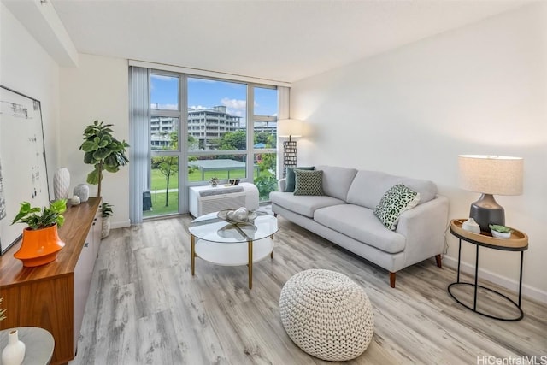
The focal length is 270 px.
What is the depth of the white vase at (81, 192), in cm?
303.5
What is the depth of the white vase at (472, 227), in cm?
221.2
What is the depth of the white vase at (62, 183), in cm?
276.6
